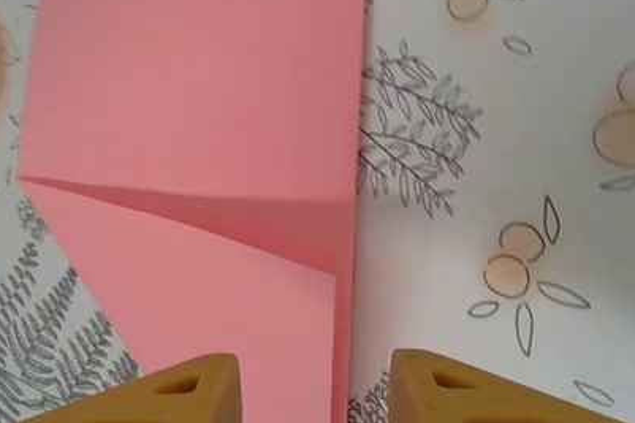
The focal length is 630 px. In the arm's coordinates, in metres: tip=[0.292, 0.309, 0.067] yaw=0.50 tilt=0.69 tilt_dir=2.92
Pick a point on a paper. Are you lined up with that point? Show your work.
Paper: at (192, 113)
Where the gripper would land if it went straight down: (440, 305)
Error right in the image: about -0.069 m
Error up in the image: about 0.045 m
Image right, in the arm's axes = (cos(yaw), sin(yaw)) = (cos(0.50), sin(0.50)) = (0.878, 0.479)
Image up, in the arm's axes = (-sin(yaw), cos(yaw)) = (-0.479, 0.878)
Move = error right * image right + error up * image up = -0.069 * (0.878, 0.479) + 0.045 * (-0.479, 0.878) = (-0.082, 0.006) m
Goal = tip + move = (0.292, 0.309) + (-0.082, 0.006) = (0.210, 0.315) m
Length of the move = sqrt((-0.082)^2 + 0.006^2) = 0.082 m
Lined up (within 0.02 m)? 0.082 >= 0.02, so no
